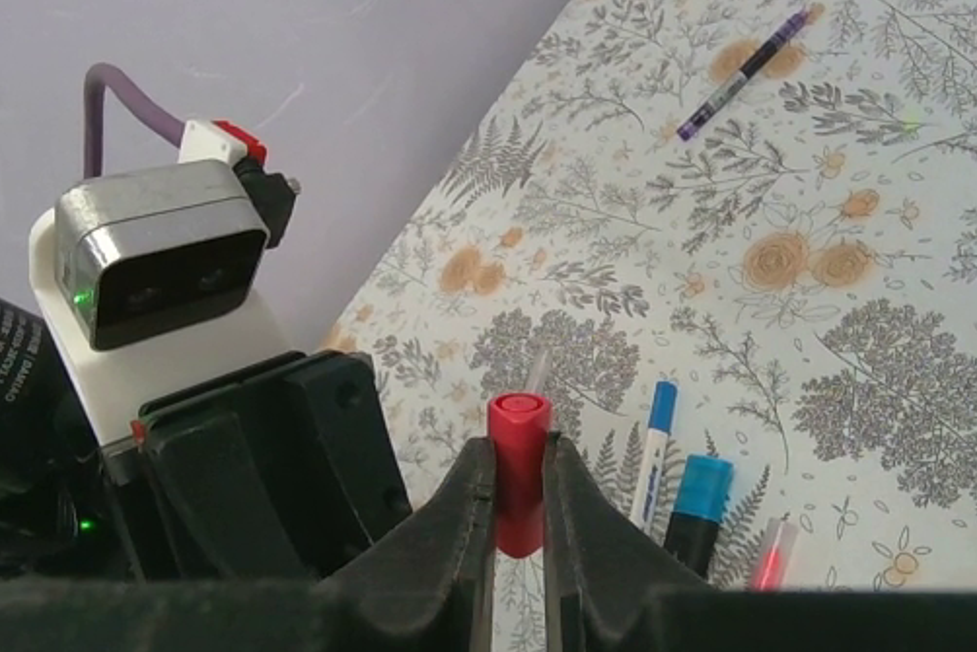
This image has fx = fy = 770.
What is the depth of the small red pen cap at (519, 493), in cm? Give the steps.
True size ≈ 3.2 cm
Opposite edges: (519, 394), (519, 557)
Apparent size = 557 - 394 = 163 px
Depth = focal length · true size / apparent size = 770 · 3.2 / 163 = 15.1 cm
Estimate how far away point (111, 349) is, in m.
0.192
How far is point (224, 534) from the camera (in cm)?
18.5
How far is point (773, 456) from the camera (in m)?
0.394
